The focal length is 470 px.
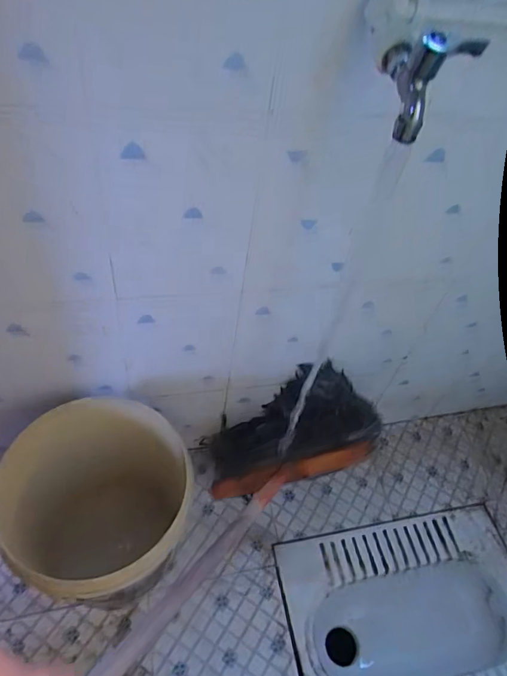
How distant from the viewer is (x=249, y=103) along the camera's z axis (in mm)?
541

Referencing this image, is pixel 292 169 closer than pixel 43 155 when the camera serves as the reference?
No

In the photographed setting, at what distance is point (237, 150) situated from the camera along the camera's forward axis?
60.6cm

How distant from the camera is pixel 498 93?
629 mm

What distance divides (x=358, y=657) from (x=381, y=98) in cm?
123.8

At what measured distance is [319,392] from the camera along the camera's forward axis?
104.5 cm

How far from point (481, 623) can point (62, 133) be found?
1419 millimetres

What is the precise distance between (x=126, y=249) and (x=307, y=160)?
11.55 inches

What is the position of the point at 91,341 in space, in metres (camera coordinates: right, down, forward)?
(-0.283, 0.006, 0.819)

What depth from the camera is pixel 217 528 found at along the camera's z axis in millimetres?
1131

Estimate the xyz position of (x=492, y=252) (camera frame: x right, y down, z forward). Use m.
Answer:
(0.447, -0.159, 0.877)

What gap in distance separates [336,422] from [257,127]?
66.8 cm

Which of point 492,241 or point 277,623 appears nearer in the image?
point 492,241

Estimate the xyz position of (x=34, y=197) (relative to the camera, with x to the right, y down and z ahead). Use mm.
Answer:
(-280, -180, 601)

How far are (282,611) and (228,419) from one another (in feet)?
1.48

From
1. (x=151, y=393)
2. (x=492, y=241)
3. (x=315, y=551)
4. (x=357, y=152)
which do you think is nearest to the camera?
(x=357, y=152)

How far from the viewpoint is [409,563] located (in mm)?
1215

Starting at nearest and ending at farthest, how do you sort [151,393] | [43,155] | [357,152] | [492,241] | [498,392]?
[43,155], [357,152], [492,241], [151,393], [498,392]

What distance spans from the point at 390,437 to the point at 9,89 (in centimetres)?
129.5

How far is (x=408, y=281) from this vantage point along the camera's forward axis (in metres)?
0.89

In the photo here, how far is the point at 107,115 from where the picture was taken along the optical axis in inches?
20.58

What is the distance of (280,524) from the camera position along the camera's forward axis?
1.18 metres
